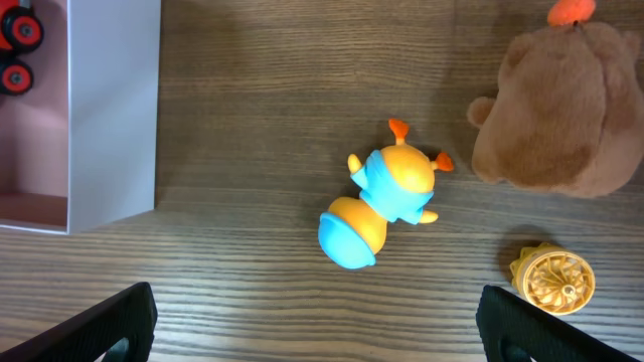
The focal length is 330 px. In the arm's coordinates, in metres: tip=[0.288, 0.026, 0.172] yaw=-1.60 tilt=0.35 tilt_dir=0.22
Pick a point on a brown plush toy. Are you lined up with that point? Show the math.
Brown plush toy: pixel (559, 145)
Going straight down, the gripper lands at: (337, 209)
Offset right in the image: about 0.127 m
Offset up in the image: about 0.047 m
Image right, in the arm's axes = (cos(yaw), sin(yaw)) = (cos(-1.60), sin(-1.60)) = (-0.029, -1.000)
Image up, in the arm's axes = (-sin(yaw), cos(yaw)) = (1.000, -0.029)
Move = offset right * image right + offset up * image up = 0.127 * (-0.029, -1.000) + 0.047 * (1.000, -0.029) = (0.043, -0.128) m
New position = tip + move = (0.288, 0.026) + (0.043, -0.128) = (0.331, -0.102) m
Length of the move = sqrt(0.043^2 + (-0.128)^2) = 0.135 m
Lined up (within 0.02 m)? 0.135 >= 0.02, so no
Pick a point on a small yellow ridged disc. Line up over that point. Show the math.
Small yellow ridged disc: pixel (553, 281)
Going straight down, the gripper lands at: (337, 209)
Offset right in the image: about 0.162 m
Offset up in the image: about -0.052 m
Image right, in the arm's axes = (cos(yaw), sin(yaw)) = (cos(-1.60), sin(-1.60)) = (-0.029, -1.000)
Image up, in the arm's axes = (-sin(yaw), cos(yaw)) = (1.000, -0.029)
Move = offset right * image right + offset up * image up = 0.162 * (-0.029, -1.000) + (-0.052) * (1.000, -0.029) = (-0.057, -0.160) m
New position = tip + move = (0.288, 0.026) + (-0.057, -0.160) = (0.231, -0.134) m
Length of the move = sqrt((-0.057)^2 + (-0.160)^2) = 0.170 m
Lined up before the move (within 0.02 m)? 0.170 >= 0.02, so no
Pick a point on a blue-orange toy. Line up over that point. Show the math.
Blue-orange toy: pixel (394, 179)
Going straight down, the gripper lands at: (337, 209)
Offset right in the image: about 0.039 m
Offset up in the image: about 0.023 m
Image right, in the arm's axes = (cos(yaw), sin(yaw)) = (cos(-1.60), sin(-1.60)) = (-0.029, -1.000)
Image up, in the arm's axes = (-sin(yaw), cos(yaw)) = (1.000, -0.029)
Move = offset right * image right + offset up * image up = 0.039 * (-0.029, -1.000) + 0.023 * (1.000, -0.029) = (0.022, -0.040) m
New position = tip + move = (0.288, 0.026) + (0.022, -0.040) = (0.310, -0.014) m
Length of the move = sqrt(0.022^2 + (-0.040)^2) = 0.046 m
Lined up before the move (within 0.02 m)? 0.046 >= 0.02, so no
